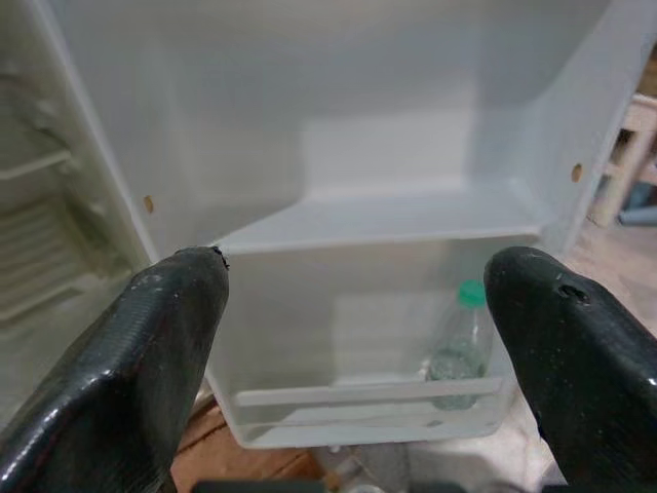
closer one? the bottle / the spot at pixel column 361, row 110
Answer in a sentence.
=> Comparing the bottle and the spot at pixel column 361, row 110, the smaller distance from the camera belongs to the spot at pixel column 361, row 110.
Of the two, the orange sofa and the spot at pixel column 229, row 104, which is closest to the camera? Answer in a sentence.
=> I'd need a view that shows the orange sofa, and this one doesn't.
